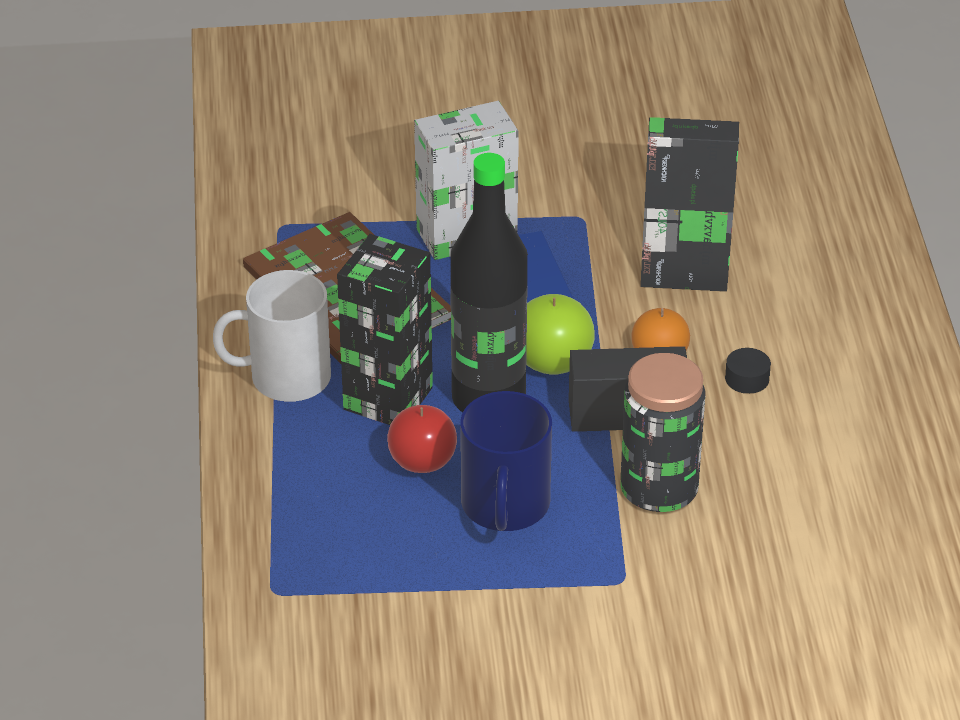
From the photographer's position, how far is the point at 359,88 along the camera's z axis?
10.415 ft

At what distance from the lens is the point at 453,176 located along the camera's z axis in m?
2.873

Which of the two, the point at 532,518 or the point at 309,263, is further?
the point at 309,263

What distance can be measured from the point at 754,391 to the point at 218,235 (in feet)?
2.045

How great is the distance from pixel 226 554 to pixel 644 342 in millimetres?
492

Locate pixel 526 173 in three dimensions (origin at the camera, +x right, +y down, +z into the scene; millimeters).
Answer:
(52, -210, 3054)

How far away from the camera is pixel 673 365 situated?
2.591 m

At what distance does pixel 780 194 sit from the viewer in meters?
3.026

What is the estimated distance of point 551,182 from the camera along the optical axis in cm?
304.2

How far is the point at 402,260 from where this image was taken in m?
2.656

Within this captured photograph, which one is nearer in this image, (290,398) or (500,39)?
(290,398)

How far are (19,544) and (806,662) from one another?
1.309 m

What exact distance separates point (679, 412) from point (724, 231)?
34.3 cm

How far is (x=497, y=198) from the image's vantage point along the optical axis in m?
2.593

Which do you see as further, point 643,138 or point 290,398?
point 643,138

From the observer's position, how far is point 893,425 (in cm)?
274.7

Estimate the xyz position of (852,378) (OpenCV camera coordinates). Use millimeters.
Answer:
(385, 19, 2799)
